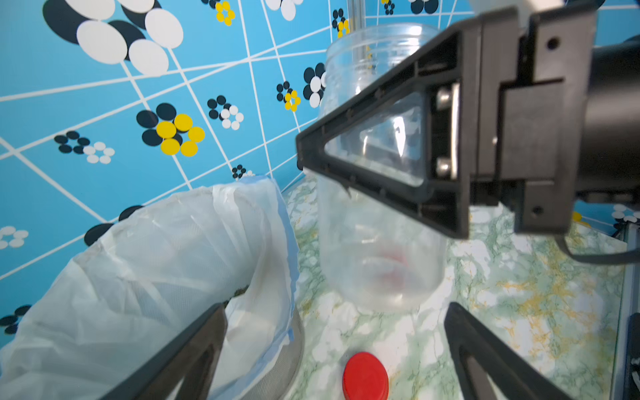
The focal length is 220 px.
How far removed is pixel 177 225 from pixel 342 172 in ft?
1.033

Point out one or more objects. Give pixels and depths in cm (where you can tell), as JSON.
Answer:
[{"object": "moldy mung beans", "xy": [239, 292]}, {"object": "white bag", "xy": [155, 250], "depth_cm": 31.2}, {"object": "lidless clear jar", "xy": [381, 242]}]

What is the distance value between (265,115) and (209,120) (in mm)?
143

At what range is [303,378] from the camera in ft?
1.239

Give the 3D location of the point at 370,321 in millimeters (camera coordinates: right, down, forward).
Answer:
(76, 238, 423)

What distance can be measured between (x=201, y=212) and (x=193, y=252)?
3.13 inches

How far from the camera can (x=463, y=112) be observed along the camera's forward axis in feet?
0.237

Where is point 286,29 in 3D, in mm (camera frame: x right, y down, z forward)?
(-111, -368, 556)

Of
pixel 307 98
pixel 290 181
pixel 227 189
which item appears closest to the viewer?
pixel 227 189

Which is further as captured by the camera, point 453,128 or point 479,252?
point 479,252

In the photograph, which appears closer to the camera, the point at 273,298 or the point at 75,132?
the point at 273,298

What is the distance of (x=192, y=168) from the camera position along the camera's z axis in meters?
0.531

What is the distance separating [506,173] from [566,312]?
0.521m

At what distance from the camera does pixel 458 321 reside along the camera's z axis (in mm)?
84

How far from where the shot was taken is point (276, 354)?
24.1cm

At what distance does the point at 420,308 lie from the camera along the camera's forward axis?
42.6 centimetres

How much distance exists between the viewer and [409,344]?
39.0 cm

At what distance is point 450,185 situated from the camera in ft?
0.257
